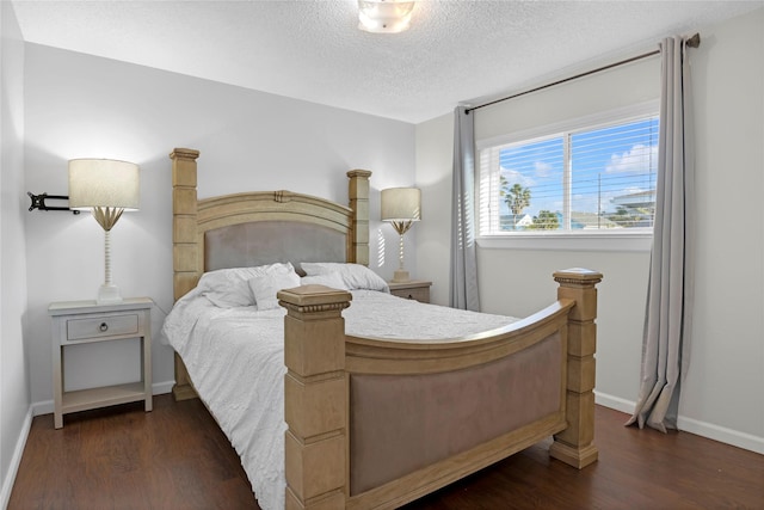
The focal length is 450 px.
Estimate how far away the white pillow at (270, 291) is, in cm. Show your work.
Endpoints: (249, 284), (300, 284)
Physical size ≈ 33.9 cm
Size in the image = 300 − 249 = 51 px
Depth = focal length × physical size ÷ size in the image = 450 × 33.9 ÷ 51 = 299.1 cm
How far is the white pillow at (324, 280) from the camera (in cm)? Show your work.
Endpoints: (300, 281), (348, 287)
Physical size ≈ 36.3 cm
Size in the image = √((348 − 300)² + (287 − 281)²) = 48 px
Depth = focal length × physical size ÷ size in the image = 450 × 36.3 ÷ 48 = 340.3 cm
